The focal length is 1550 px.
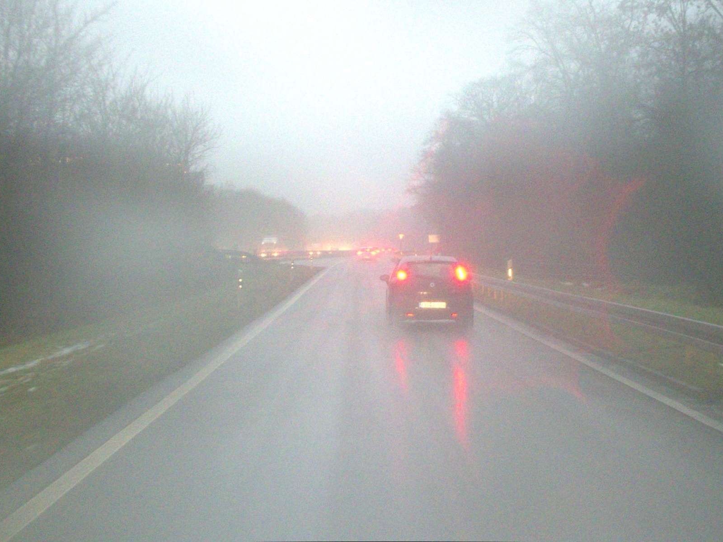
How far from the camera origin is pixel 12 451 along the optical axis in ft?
38.4

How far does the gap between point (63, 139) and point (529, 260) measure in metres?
12.4

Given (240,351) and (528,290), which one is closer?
(240,351)

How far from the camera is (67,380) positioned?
57.8 ft

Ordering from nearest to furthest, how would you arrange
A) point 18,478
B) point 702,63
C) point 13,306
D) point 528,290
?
point 18,478
point 13,306
point 528,290
point 702,63

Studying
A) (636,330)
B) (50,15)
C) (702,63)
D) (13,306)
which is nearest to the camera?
(636,330)

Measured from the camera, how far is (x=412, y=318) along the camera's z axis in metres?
29.2

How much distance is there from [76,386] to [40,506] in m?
7.96

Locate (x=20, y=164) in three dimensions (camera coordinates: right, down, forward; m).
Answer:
(-8.29, -2.57, 37.74)

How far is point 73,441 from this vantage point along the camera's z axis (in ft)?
40.3

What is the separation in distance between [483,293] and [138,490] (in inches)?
779

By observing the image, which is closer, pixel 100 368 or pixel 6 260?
pixel 100 368

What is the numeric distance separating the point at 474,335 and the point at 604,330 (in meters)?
2.96

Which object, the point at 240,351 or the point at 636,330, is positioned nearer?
the point at 240,351

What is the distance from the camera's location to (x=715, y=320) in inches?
1008

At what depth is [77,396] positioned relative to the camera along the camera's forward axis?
15.9 m

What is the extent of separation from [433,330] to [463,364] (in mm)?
866

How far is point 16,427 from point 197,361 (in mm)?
7911

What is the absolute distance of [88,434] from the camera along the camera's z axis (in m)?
12.8

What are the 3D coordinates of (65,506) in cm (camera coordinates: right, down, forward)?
(-178, 140, 933)

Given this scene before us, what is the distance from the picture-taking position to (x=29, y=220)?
32.5 metres

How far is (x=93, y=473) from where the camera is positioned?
418 inches

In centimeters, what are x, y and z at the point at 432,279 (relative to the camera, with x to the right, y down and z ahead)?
(135, 16, 2927)
